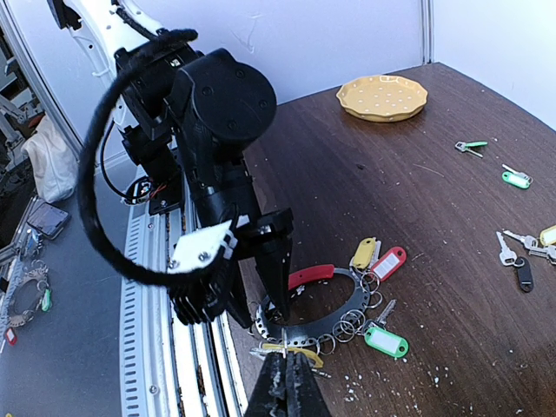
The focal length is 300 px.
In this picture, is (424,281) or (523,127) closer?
(424,281)

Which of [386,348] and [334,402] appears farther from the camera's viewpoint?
[386,348]

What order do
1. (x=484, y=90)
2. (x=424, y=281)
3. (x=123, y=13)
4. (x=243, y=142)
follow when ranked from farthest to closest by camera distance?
(x=484, y=90), (x=424, y=281), (x=123, y=13), (x=243, y=142)

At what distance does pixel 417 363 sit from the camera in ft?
0.808

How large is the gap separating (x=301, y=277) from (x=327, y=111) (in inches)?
15.48

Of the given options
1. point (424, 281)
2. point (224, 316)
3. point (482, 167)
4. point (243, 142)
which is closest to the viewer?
point (243, 142)

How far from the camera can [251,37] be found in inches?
24.11

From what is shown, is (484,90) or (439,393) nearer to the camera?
(439,393)

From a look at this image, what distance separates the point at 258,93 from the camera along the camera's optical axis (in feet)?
0.607

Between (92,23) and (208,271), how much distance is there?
274 millimetres

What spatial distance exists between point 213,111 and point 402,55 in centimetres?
78.3

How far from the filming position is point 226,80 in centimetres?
17.7

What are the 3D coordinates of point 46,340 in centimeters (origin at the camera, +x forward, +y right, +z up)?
(34.1, -38.6, -22.1)

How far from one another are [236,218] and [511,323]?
1.017 ft

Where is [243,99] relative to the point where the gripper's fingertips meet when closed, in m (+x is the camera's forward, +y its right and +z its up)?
(0.089, -0.026, 0.123)

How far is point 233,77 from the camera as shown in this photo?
0.179m

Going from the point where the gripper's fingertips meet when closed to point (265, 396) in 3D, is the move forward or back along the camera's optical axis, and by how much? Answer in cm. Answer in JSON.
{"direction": "back", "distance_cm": 2.7}

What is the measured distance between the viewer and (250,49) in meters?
0.633

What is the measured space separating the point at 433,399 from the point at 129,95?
0.401 meters

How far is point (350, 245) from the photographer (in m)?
0.366

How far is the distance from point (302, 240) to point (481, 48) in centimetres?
64.6

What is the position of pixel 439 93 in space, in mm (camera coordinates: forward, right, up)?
(577, 360, 258)

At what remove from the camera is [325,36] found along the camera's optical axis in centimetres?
65.2

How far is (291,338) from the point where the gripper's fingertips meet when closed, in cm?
22.4

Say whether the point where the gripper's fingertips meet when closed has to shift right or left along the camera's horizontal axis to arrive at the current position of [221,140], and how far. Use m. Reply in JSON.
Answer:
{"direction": "left", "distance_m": 0.038}

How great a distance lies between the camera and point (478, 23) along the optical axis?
1.655 feet

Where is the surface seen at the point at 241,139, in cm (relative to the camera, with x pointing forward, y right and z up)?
(17.8, -2.5, 4.1)
